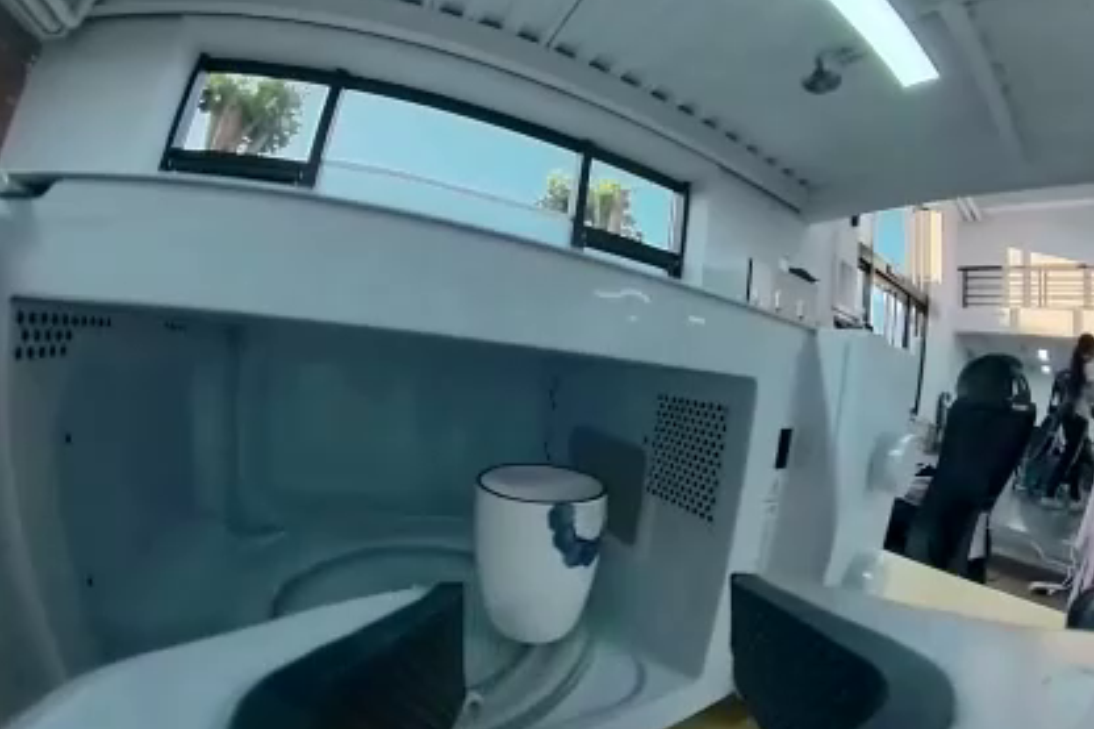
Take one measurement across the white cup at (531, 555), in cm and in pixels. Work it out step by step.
Physical span ~ 6.9 cm
Edge pixels: (474, 555), (598, 555)
Span in pixels = 598 - 474 = 124 px
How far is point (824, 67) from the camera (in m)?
1.406
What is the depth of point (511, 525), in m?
0.195
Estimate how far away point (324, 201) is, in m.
0.086
